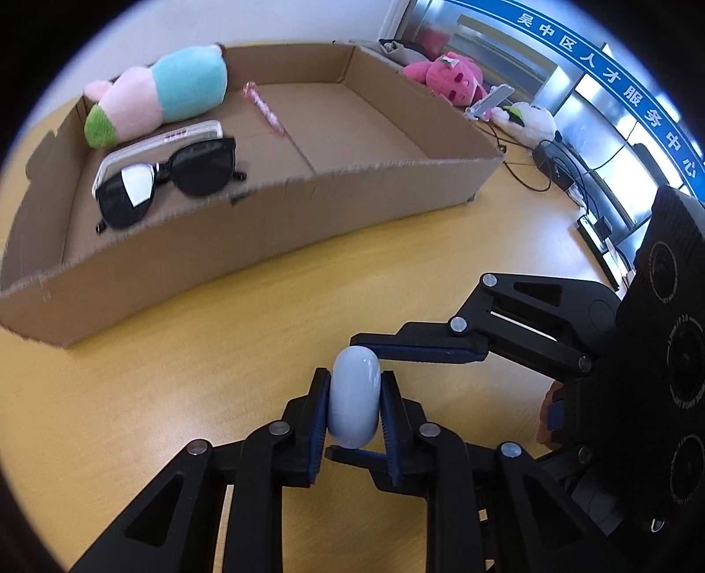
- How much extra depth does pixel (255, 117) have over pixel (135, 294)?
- About 13.9 cm.
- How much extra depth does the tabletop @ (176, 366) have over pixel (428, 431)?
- About 6.6 cm.
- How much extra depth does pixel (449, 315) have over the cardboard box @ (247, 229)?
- About 7.3 cm.
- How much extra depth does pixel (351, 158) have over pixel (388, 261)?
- About 4.4 cm.
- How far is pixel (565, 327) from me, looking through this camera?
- Somewhere near 10.2 cm.
